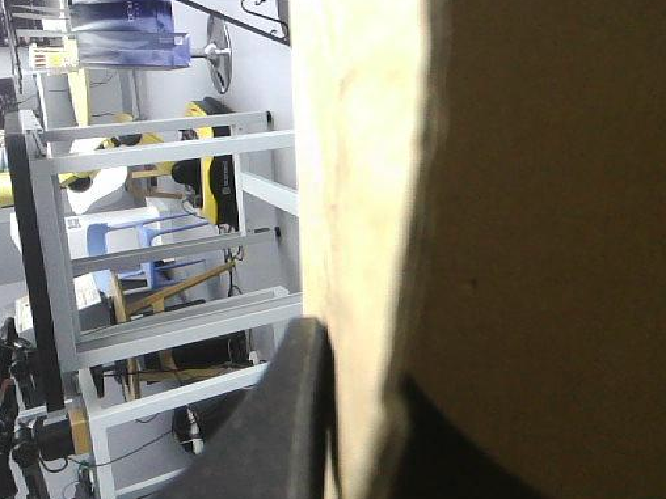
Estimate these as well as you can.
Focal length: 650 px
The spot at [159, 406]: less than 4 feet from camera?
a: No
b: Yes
a: No
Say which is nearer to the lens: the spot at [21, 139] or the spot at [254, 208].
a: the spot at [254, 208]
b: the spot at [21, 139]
b: the spot at [21, 139]
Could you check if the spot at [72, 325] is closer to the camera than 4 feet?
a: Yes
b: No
b: No
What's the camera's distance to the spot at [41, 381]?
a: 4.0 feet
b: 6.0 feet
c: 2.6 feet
b: 6.0 feet
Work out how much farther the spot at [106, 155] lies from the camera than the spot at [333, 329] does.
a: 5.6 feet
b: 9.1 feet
a: 5.6 feet
